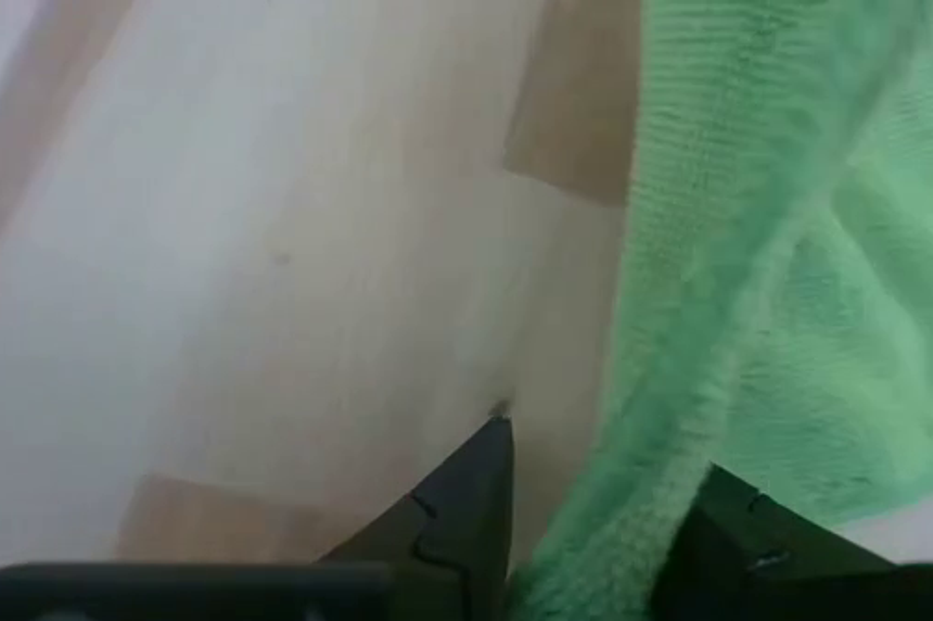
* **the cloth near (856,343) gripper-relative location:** Right: 2.7 inches, then up: 0.3 inches, then forward: 1.1 inches
